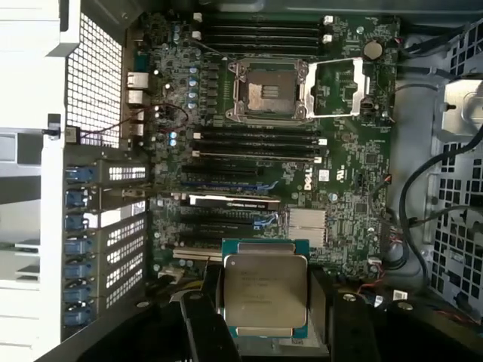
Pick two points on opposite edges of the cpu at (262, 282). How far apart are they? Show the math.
True size ≈ 4.9 cm
Opposite edges: (262, 336), (263, 242)
Size in pixels = √((263 − 262)² + (336 − 242)²) = 94 px
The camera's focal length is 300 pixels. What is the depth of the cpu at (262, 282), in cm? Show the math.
Depth = focal length × true size / size in pixels = 300 × 4.9 / 94 = 15.6 cm
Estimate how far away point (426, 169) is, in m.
0.345
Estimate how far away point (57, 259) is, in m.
0.223
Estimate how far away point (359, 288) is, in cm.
33.2
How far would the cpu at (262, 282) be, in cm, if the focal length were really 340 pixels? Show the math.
Depth = focal length × true size / size in pixels = 340 × 4.9 / 94 = 17.7 cm
